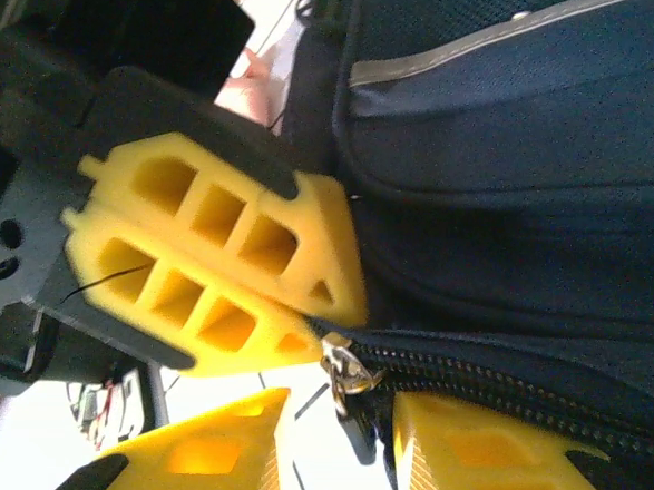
Q1. From where the camera stands, is the spot at (0, 471) or the spot at (376, 428) closer?
A1. the spot at (376, 428)

Q2. From the camera, how far is the spot at (46, 160) (m)? No need to be exact.
A2. 0.08 m

Q3. How far does the camera sit from the spot at (273, 213) (m)? No need to be exact.
A3. 0.09 m

Q4. How much farther away does the spot at (29, 345) sit than the spot at (495, 451) (m)? No need to be exact.
A4. 0.26 m

Q5. distance from camera to the spot at (653, 474) (m)? No need to be exact.
A5. 0.07 m

Q6. How far is it from the spot at (273, 213) over to the spot at (376, 428) (m)? No need to be exact.
A6. 0.05 m

